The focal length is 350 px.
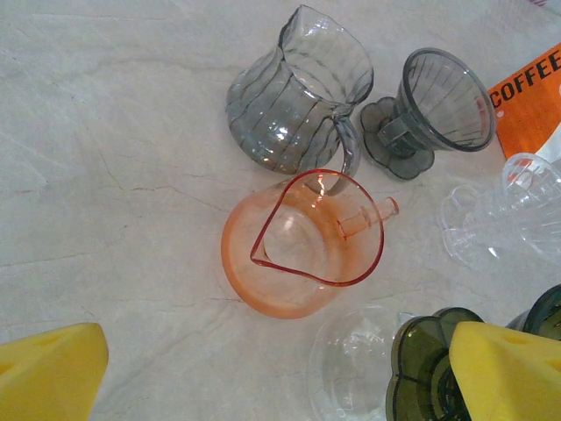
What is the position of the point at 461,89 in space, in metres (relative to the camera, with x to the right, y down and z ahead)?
(0.183, -0.120, 0.335)

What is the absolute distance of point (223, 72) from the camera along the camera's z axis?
0.320 meters

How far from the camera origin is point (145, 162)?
0.266 metres

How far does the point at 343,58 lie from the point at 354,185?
4.46 inches

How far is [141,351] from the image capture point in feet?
0.740

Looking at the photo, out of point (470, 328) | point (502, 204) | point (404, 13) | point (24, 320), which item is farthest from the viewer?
point (404, 13)

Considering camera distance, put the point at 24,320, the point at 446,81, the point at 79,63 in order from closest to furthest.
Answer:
the point at 24,320 < the point at 79,63 < the point at 446,81

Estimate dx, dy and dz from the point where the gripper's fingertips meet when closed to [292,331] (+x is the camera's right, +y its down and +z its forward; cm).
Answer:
(1.2, 5.8, 17.5)

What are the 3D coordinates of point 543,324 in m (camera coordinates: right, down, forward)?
(0.101, 0.043, 0.129)

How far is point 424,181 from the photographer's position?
1.232 ft

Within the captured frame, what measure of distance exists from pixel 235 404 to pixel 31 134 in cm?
23.8

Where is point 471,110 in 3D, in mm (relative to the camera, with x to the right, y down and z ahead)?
(191, -99, 333)

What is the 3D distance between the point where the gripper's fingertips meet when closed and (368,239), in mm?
166

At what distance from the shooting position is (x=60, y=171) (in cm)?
24.1

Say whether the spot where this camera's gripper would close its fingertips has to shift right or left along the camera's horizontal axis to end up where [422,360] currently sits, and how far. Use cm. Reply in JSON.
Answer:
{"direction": "right", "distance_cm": 8.1}

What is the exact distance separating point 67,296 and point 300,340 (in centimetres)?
16.8

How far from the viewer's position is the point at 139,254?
244mm

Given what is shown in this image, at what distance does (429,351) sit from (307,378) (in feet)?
0.346

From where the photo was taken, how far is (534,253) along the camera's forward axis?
289mm

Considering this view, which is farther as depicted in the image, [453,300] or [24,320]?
[453,300]

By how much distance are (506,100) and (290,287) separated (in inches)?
15.20

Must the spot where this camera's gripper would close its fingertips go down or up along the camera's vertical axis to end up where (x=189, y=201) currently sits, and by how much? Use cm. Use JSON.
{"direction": "up", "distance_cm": 4.3}

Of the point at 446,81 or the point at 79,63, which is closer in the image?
the point at 79,63

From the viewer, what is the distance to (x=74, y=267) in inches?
8.90

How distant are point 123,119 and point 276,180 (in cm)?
13.4

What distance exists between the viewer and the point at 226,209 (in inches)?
11.00
